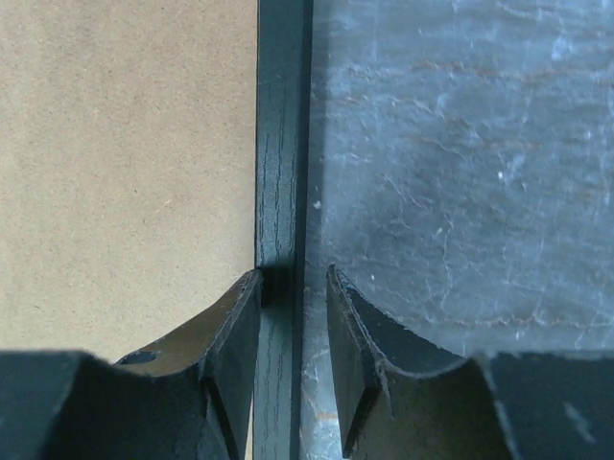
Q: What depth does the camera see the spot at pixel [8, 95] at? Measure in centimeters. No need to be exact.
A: 17
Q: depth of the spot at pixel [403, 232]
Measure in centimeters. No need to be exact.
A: 15
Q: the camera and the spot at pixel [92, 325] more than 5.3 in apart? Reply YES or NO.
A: YES
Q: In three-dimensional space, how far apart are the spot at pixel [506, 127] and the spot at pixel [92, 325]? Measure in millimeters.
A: 185
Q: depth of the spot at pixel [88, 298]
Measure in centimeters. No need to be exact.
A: 18
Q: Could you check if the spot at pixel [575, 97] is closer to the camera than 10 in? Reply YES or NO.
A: YES
